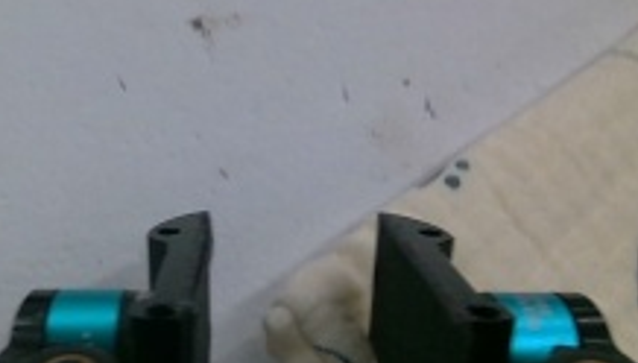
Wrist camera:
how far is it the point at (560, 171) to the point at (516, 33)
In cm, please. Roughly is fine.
roughly 5cm
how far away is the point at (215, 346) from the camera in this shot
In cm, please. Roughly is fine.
roughly 11cm
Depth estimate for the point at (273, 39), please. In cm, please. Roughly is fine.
roughly 16cm
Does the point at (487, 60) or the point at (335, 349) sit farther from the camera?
the point at (487, 60)
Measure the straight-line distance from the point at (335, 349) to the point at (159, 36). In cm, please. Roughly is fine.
roughly 9cm
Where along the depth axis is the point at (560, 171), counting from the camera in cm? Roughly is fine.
roughly 15cm
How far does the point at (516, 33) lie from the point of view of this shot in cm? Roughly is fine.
roughly 18cm
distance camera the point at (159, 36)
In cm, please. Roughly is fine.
roughly 15cm
